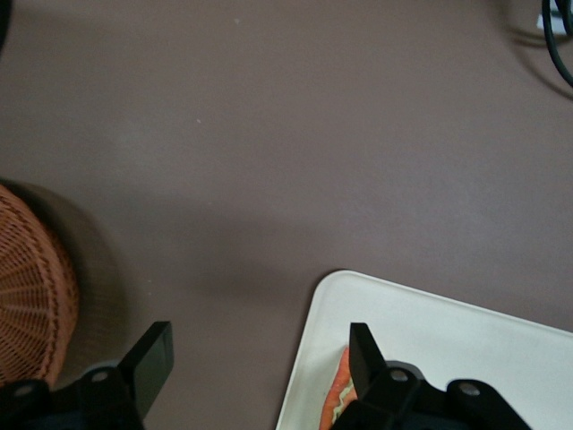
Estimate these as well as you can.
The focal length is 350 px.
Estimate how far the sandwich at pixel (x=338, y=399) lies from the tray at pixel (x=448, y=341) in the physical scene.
13.3 cm
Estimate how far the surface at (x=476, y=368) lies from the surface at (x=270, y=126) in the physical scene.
32.9 cm
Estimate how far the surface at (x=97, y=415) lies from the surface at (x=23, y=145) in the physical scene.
41.7 cm
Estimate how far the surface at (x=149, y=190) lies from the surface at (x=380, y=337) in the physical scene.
29.2 cm
